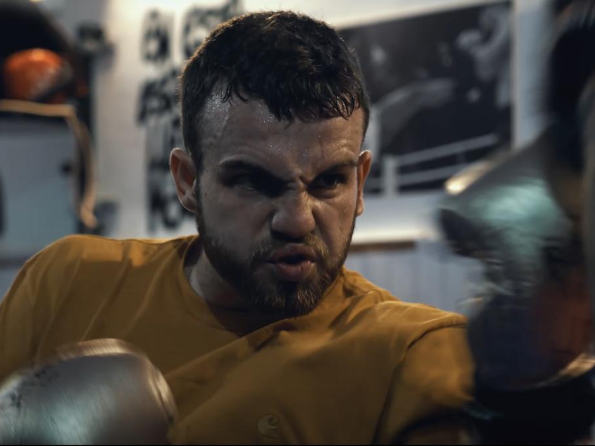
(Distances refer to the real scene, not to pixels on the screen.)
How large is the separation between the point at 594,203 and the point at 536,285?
0.42 ft

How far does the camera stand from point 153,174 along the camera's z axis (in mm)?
4825

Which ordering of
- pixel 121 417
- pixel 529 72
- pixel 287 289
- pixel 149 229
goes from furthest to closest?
1. pixel 149 229
2. pixel 529 72
3. pixel 287 289
4. pixel 121 417

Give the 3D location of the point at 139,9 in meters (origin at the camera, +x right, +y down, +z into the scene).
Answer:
(-0.85, -1.15, 4.98)

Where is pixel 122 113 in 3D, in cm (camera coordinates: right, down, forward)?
(-94, -59, 499)

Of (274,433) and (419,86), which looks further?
(419,86)

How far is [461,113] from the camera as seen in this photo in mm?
3757

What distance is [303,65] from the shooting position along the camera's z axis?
1.31 meters

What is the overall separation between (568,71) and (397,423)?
0.47 metres

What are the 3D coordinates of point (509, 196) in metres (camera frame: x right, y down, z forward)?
(0.26, -0.03, 1.15)

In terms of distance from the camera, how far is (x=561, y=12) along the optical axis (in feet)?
3.65

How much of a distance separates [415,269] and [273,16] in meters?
2.53

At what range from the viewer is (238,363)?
50.1 inches

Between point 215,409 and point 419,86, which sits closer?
point 215,409

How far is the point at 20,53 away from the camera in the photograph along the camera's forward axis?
4.49 metres

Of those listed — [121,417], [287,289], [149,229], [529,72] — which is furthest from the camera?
[149,229]

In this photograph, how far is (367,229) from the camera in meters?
4.07

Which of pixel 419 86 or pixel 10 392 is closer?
pixel 10 392

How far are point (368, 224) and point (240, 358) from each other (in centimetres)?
282

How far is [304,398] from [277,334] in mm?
135

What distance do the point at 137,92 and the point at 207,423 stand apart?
12.8 feet

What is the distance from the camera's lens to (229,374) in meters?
1.25

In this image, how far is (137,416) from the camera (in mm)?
1047
